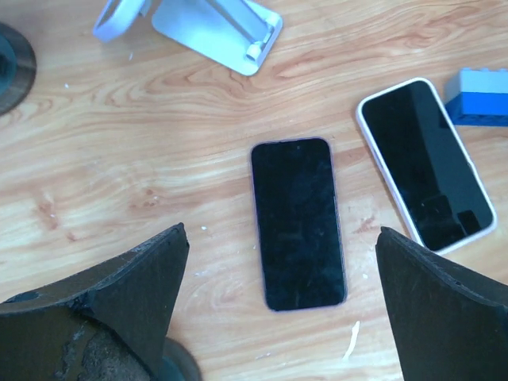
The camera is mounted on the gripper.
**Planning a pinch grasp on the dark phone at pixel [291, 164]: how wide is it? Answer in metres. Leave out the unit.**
0.068

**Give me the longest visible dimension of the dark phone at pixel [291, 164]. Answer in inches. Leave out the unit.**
5.7

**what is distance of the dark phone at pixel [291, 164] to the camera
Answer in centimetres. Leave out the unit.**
30.0

